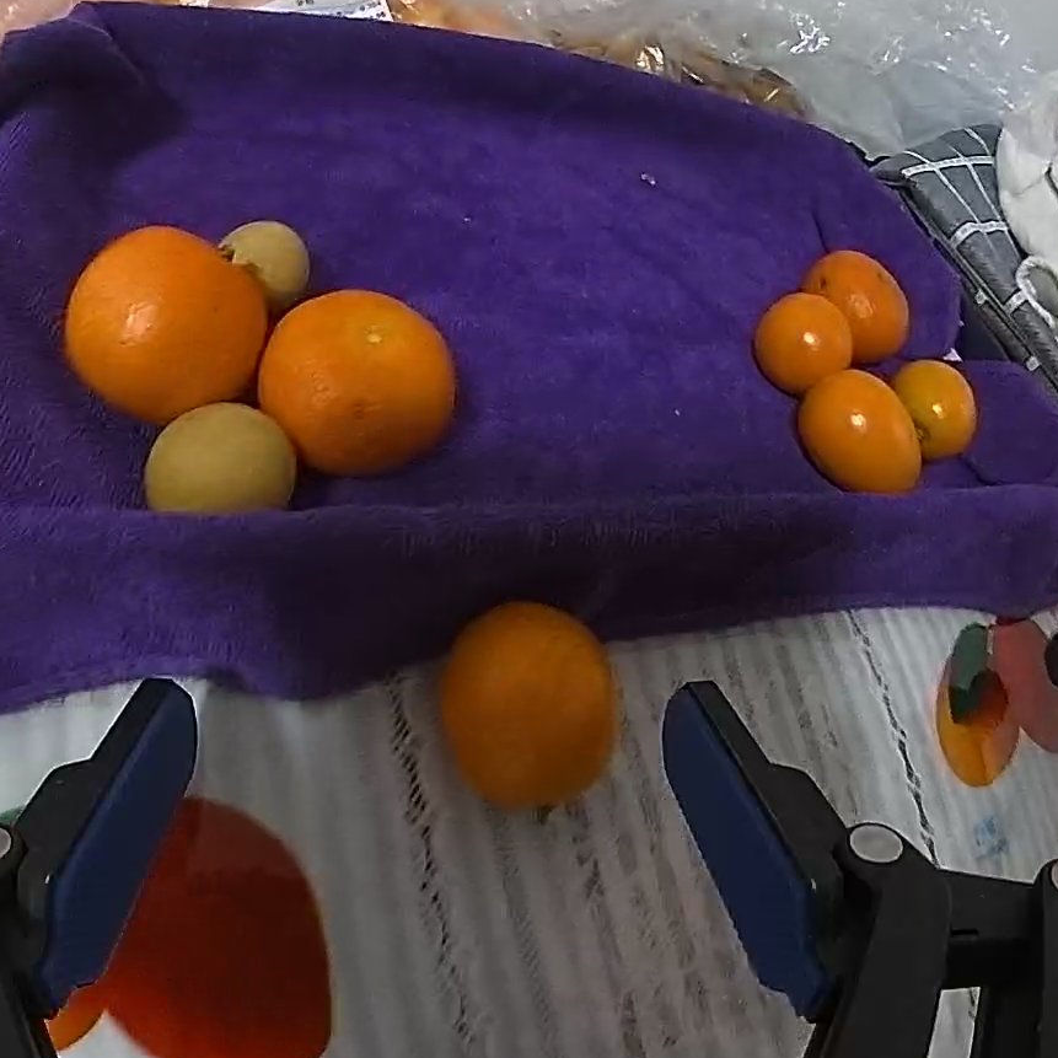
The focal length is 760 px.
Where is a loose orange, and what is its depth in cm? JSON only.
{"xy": [526, 704], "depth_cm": 11.8}
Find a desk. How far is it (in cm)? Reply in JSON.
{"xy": [567, 1018], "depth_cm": 11.1}
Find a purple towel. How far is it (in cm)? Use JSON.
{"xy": [444, 170], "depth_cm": 23.9}
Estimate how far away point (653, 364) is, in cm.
20.6
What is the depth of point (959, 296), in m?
0.24
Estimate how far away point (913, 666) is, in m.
0.17
